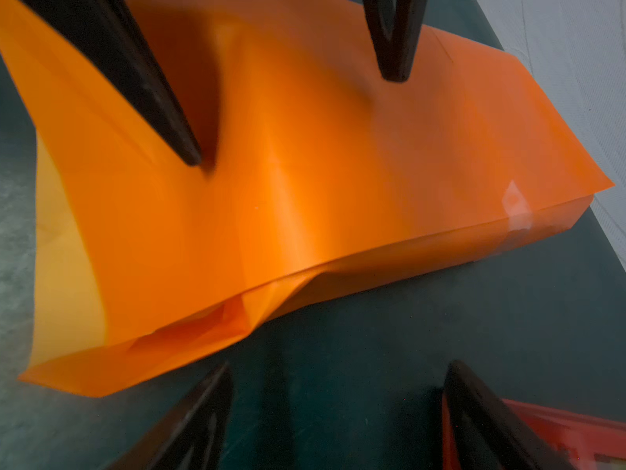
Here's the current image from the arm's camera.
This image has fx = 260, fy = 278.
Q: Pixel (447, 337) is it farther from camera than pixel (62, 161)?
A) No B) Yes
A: B
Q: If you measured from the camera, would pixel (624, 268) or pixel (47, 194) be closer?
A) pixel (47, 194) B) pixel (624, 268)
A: A
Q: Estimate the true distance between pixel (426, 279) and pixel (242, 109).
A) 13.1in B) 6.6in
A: B
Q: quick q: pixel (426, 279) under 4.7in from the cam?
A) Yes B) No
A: B
